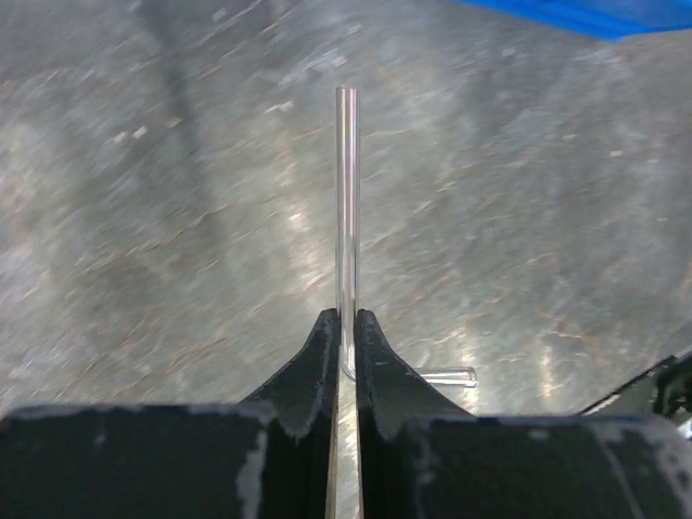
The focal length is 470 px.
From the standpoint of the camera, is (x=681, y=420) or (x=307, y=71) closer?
(x=307, y=71)

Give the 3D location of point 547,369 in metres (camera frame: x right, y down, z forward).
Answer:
(0.149, 0.081, 0.342)

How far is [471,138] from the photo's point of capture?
9.86 inches

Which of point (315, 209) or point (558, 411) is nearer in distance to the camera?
point (315, 209)

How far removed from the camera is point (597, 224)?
31.6cm

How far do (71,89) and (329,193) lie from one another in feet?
0.363

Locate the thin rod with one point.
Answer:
(347,195)

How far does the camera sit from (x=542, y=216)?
0.955ft

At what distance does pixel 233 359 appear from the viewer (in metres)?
0.231

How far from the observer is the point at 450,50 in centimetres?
22.8

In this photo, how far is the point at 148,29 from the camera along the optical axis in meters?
0.174

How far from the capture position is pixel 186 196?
0.650ft

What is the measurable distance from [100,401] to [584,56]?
31.2cm

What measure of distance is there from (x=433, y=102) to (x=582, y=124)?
111 mm

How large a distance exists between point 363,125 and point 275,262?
7.7 centimetres

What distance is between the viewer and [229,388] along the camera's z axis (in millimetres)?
235

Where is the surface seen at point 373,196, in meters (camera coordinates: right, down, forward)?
(0.014, -0.032, 0.236)

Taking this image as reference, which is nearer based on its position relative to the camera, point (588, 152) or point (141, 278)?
point (141, 278)
